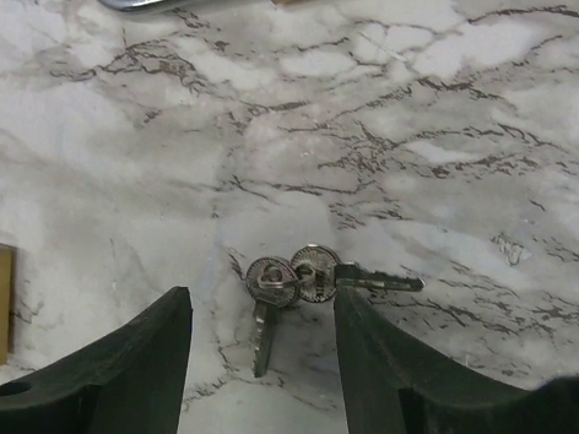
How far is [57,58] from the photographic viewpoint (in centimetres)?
18.8

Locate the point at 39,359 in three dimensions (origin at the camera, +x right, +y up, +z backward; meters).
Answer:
(-0.106, -0.061, -0.200)

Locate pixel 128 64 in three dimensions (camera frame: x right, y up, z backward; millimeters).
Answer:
(-60, 57, -179)

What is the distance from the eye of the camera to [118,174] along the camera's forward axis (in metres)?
0.184

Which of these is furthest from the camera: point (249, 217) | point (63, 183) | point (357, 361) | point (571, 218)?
point (63, 183)

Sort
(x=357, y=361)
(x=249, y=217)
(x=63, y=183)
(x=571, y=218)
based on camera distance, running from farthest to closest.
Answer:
(x=63, y=183), (x=249, y=217), (x=571, y=218), (x=357, y=361)

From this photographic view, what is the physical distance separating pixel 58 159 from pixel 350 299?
0.133 meters

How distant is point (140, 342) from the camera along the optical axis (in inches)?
3.85

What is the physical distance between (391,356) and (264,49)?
0.116 meters

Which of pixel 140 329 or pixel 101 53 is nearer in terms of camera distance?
pixel 140 329

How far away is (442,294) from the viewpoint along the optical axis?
15.4 centimetres

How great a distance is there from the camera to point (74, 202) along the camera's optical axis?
0.190 m

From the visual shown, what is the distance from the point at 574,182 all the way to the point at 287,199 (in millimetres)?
88

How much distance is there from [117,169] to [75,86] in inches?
1.45

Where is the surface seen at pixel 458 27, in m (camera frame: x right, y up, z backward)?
(0.051, 0.058, -0.148)

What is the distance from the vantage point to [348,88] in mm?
158

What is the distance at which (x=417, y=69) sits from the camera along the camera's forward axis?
0.152 metres

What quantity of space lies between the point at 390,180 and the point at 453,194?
2.0cm

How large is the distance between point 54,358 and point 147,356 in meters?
0.126

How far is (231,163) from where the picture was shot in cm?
17.1

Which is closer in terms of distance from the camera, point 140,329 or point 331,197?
point 140,329

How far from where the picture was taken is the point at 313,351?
0.167m
